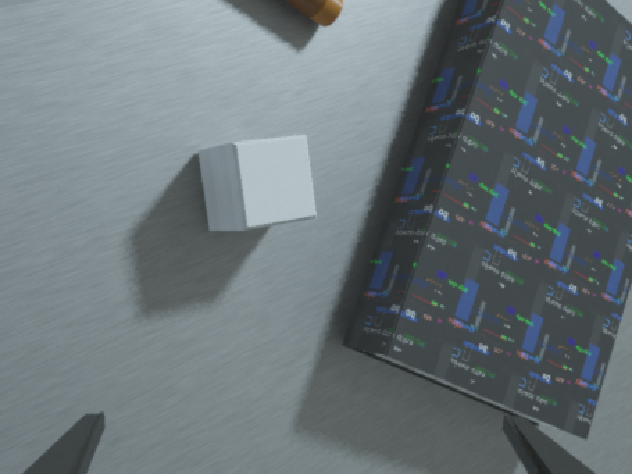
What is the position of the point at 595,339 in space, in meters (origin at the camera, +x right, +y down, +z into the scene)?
(0.157, 0.058, 0.430)

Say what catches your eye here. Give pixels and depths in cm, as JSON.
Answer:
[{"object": "book", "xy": [522, 195], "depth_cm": 39.6}, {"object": "block", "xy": [257, 184], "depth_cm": 30.8}]

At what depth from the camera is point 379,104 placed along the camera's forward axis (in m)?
0.388

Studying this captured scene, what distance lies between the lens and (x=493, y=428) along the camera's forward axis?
1.431 ft

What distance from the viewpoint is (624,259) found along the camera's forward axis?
0.443 metres

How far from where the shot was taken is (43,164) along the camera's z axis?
29.5 cm

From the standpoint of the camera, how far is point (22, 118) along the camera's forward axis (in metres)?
0.291

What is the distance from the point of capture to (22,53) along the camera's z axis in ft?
0.955

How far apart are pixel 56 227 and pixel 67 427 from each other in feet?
0.273

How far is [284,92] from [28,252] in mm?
140

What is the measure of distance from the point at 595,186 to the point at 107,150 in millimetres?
270

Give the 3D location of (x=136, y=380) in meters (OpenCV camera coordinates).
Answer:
(-0.078, 0.062, 0.317)

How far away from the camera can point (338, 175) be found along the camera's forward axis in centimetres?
37.4

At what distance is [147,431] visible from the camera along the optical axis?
1.049 ft
